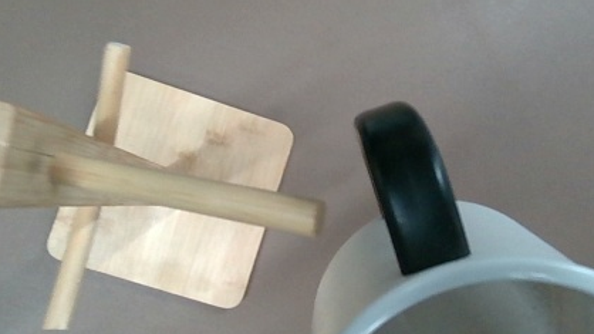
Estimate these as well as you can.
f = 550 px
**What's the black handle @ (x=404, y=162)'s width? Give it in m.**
0.016 meters

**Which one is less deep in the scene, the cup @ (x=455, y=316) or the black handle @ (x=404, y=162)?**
the black handle

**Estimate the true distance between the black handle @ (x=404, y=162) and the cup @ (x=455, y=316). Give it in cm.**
10.0 centimeters

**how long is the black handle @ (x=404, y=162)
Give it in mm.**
40 millimeters

